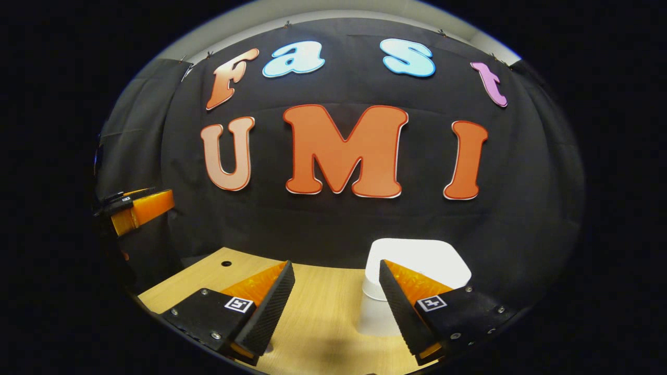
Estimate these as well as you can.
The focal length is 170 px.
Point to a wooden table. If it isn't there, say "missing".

x=322, y=312

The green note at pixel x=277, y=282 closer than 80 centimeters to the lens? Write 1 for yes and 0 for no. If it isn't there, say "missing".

missing

